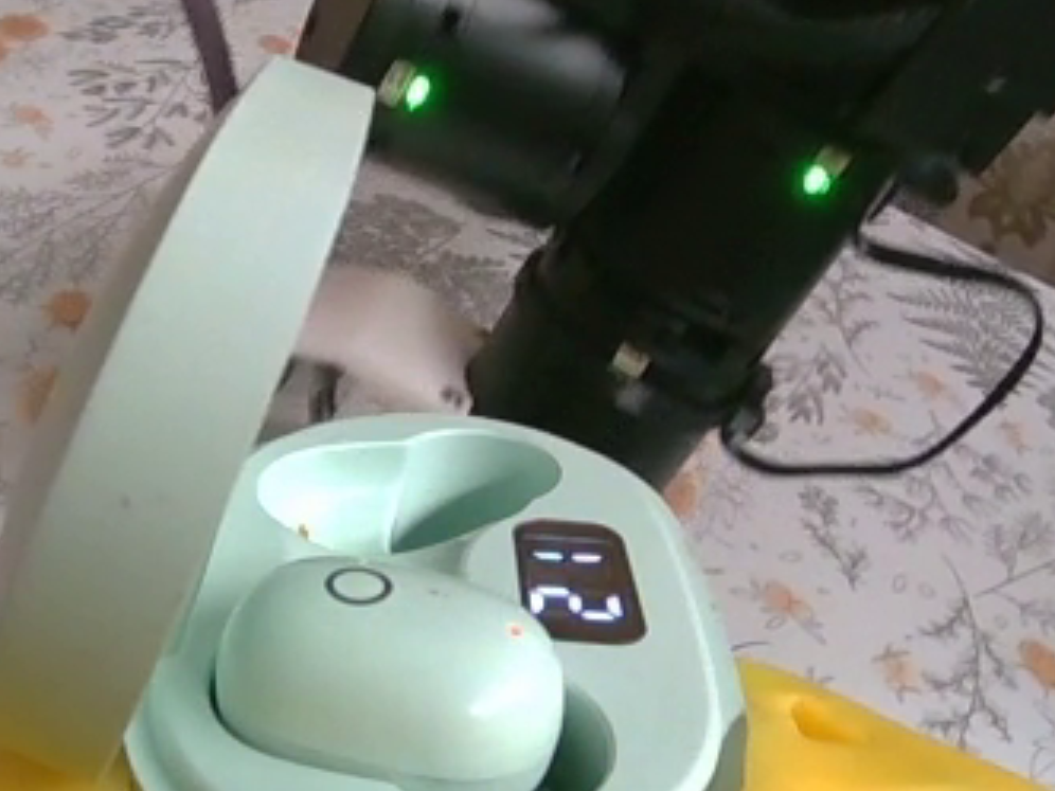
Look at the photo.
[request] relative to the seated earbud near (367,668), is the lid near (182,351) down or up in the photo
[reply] up
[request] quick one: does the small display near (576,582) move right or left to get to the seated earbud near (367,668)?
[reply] left
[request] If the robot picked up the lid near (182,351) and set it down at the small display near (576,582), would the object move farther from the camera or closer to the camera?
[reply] farther
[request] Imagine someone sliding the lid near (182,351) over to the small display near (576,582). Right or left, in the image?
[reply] right
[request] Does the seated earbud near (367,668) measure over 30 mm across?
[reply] No.
